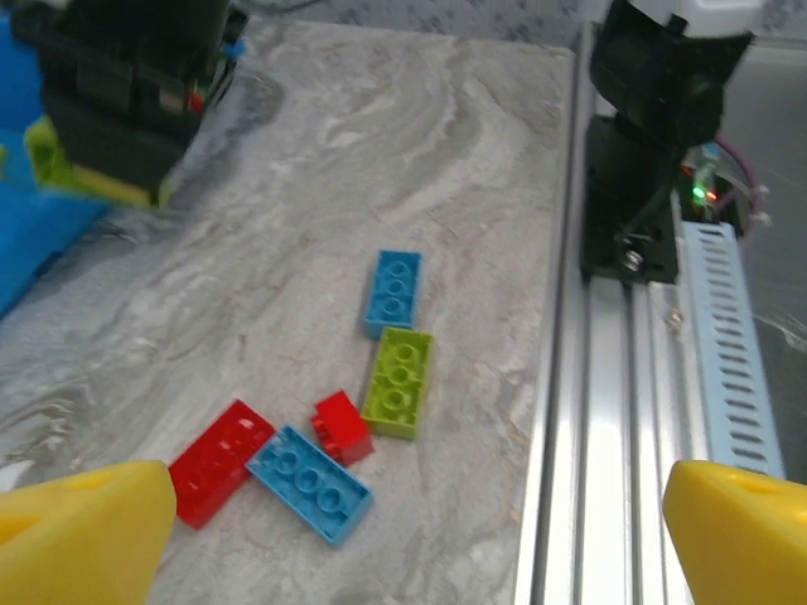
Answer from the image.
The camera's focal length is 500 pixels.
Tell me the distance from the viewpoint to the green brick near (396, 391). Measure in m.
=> Roughly 0.293 meters.
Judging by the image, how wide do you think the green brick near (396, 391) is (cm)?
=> Close to 3.3 centimeters.
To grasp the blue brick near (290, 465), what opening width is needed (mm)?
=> 32 millimeters or so.
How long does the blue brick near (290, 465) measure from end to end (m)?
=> 0.066 meters end to end.
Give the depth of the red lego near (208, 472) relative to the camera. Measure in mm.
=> Approximately 266 millimeters.
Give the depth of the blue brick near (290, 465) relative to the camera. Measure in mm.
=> Depth: 269 millimeters.
